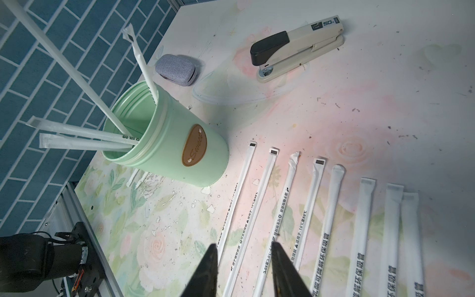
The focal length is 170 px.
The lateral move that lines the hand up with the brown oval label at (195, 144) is sixty-four millimetres to the left.
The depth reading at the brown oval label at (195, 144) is two hundred thirty-four millimetres.
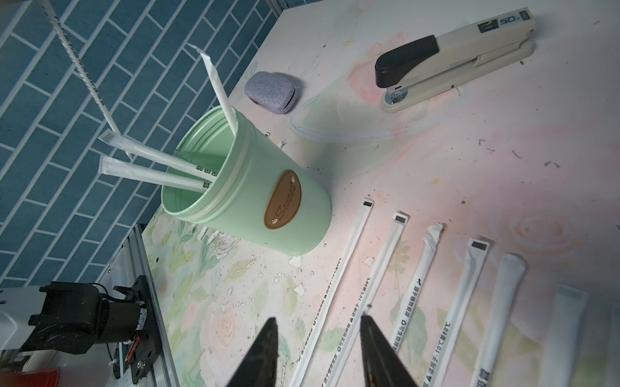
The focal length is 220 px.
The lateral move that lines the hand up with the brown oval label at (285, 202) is twenty-nine millimetres to the left.
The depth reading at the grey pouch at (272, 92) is four hundred eighteen millimetres.
